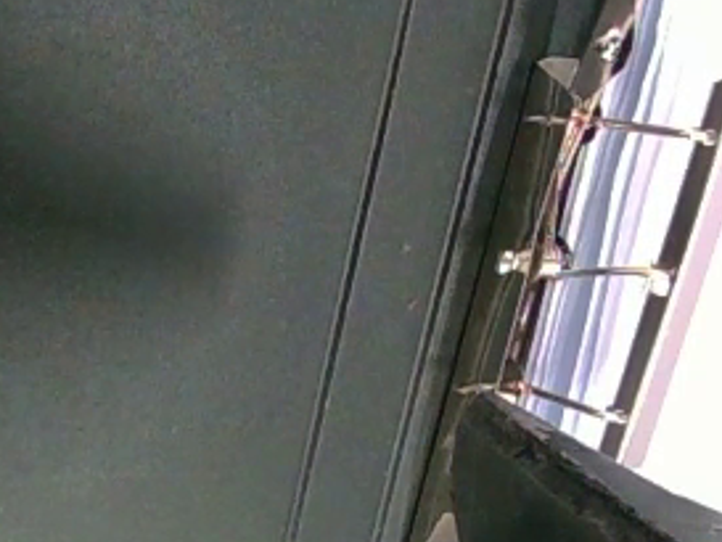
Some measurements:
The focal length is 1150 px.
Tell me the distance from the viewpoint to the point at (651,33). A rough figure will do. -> 0.20m.
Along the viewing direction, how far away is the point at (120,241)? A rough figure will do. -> 0.16m.
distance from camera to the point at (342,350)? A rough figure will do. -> 0.19m.
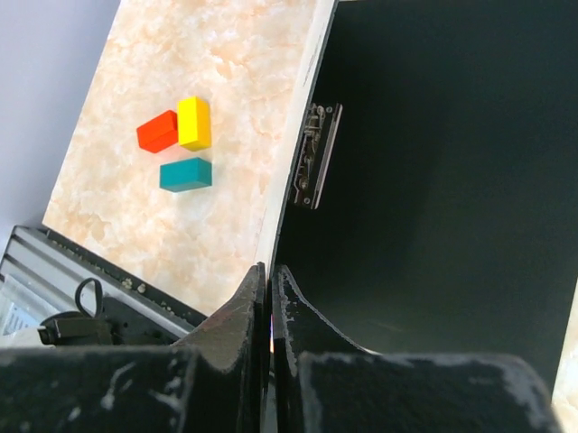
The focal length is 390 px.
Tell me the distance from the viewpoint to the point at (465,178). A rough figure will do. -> 0.31m.
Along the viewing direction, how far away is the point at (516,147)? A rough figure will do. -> 0.30m.
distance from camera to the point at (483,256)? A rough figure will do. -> 0.30m.
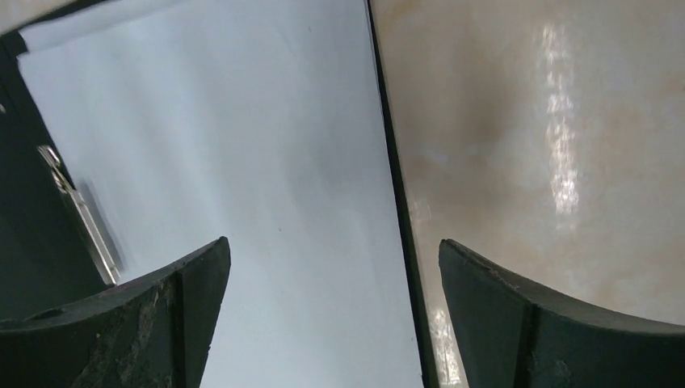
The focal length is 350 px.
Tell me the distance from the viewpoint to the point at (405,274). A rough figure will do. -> 0.20m.
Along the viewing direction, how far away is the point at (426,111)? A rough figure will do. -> 0.16m.
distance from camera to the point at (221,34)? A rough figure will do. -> 0.17m.
